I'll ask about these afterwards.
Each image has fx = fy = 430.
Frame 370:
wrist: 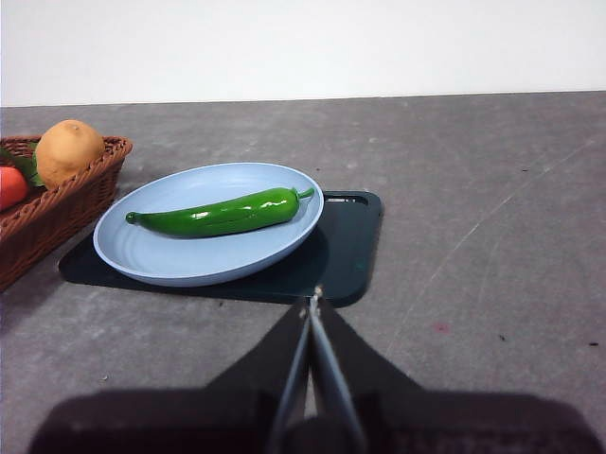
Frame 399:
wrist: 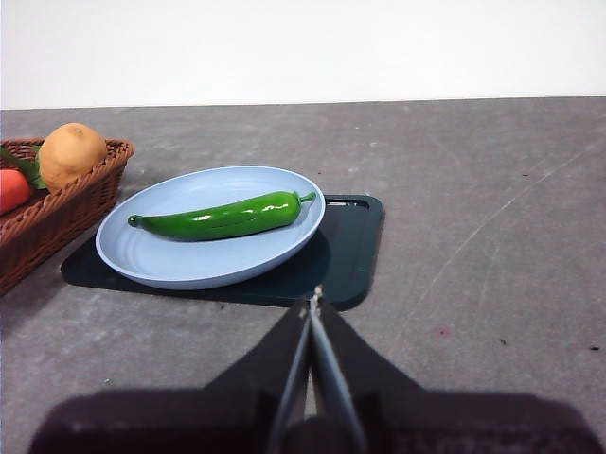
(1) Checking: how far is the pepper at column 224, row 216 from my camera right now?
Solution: About 37.3 cm from the camera.
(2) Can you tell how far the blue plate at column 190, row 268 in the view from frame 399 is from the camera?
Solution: Somewhere near 35.5 cm.
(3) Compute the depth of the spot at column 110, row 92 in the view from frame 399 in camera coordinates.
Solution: It's roughly 79.9 cm from the lens.
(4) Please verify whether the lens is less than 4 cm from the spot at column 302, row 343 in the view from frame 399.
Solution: No.
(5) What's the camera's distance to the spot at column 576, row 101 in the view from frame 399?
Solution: 63.9 cm.
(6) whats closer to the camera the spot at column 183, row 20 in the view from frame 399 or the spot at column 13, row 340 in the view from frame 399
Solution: It looks like the spot at column 13, row 340 in the view from frame 399 is nearer.
